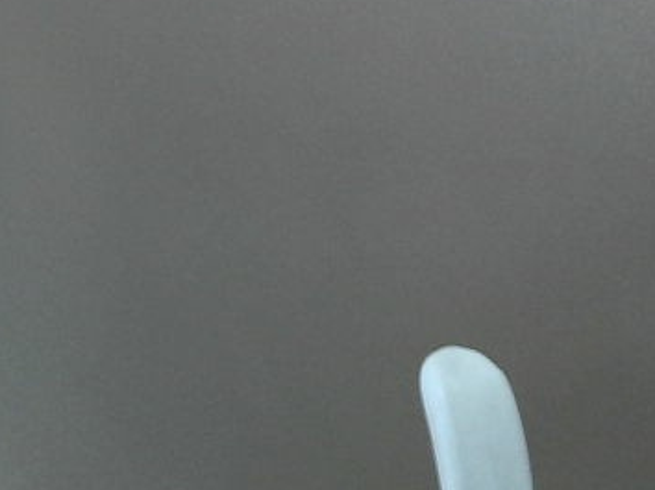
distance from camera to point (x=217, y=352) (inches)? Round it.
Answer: approx. 11 in
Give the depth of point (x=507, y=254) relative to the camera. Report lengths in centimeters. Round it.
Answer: approx. 25 cm
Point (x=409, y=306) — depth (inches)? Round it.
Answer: approx. 10 in
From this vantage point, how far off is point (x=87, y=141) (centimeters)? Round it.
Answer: approx. 31 cm
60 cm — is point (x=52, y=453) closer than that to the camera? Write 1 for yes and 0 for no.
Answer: 1
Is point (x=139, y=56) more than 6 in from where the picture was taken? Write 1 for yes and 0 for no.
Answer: 1
